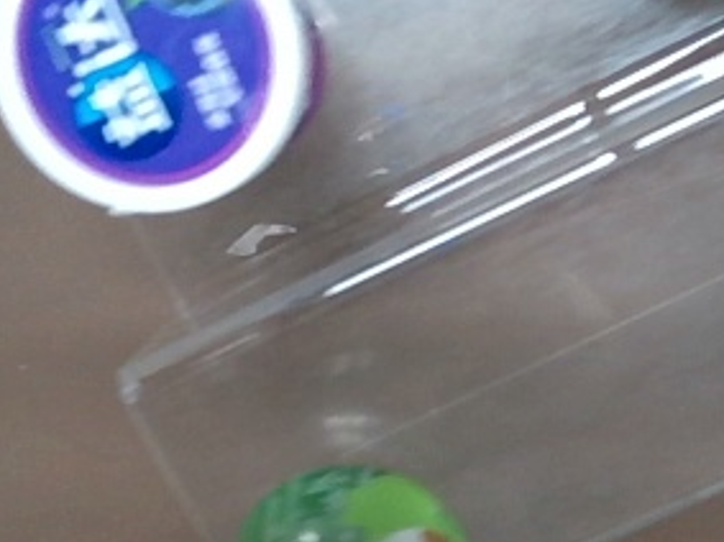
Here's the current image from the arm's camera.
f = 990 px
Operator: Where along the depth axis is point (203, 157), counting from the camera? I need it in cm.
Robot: 17.7 cm
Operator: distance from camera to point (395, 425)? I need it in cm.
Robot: 20.9 cm
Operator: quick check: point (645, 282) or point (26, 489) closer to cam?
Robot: point (645, 282)
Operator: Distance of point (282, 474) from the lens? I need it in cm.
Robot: 21.1 cm
